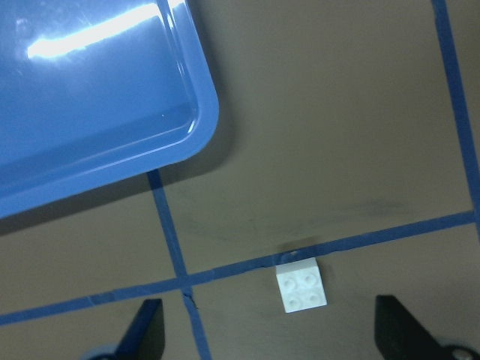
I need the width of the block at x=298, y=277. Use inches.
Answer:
1.2 in
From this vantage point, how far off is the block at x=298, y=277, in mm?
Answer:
263 mm
